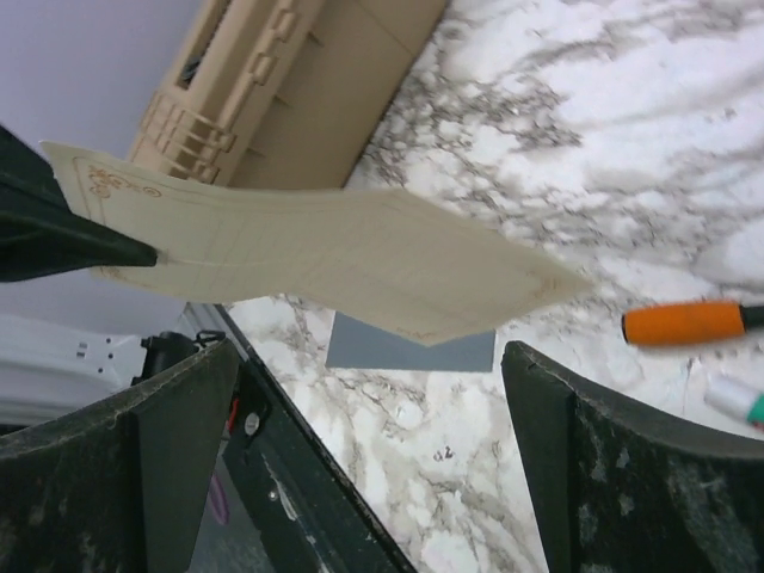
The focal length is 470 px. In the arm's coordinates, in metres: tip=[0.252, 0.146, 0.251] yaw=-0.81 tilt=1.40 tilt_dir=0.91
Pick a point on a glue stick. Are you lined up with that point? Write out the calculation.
Glue stick: pixel (738, 400)
Going straight down, the gripper lands at: (624, 439)
Error right in the image ≈ 0.070 m
Error up in the image ≈ 0.009 m
Image right, in the arm's axes = (cos(yaw), sin(yaw)) = (cos(-0.81), sin(-0.81)) = (0.689, -0.724)
Image up, in the arm's axes = (-sin(yaw), cos(yaw)) = (0.724, 0.689)
Move = error right × image right + error up × image up = 0.070 × (0.689, -0.724) + 0.009 × (0.724, 0.689) = (0.055, -0.044) m
Target = tip + move = (0.252, 0.146) + (0.055, -0.044) = (0.307, 0.102) m
Length of the move = √(0.055² + (-0.044)²) = 0.070 m
Lined up (within 0.02 m)? 0.070 ≥ 0.02, so no
